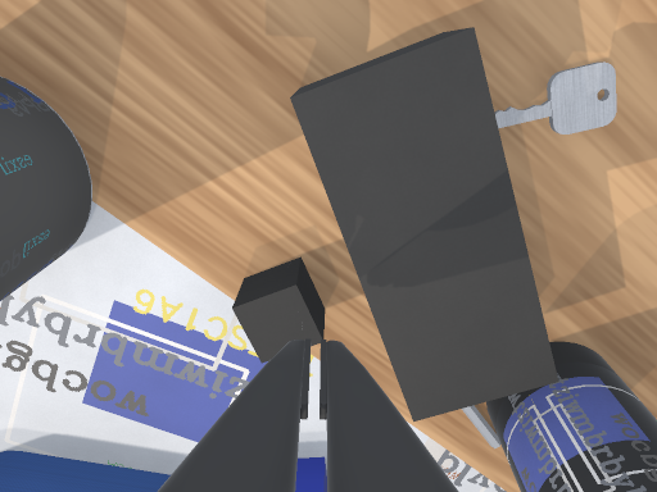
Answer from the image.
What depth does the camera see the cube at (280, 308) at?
Approximately 17.6 cm.

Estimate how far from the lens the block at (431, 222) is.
Approximately 14.8 cm.

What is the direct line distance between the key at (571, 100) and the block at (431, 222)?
Approximately 7.1 cm.

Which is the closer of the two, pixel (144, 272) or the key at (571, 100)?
The key at (571, 100).

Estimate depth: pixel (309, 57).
Approximately 16.8 cm.

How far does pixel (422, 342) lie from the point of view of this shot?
Approximately 16.3 cm.

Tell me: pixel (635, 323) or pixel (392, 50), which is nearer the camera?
Pixel (392, 50).

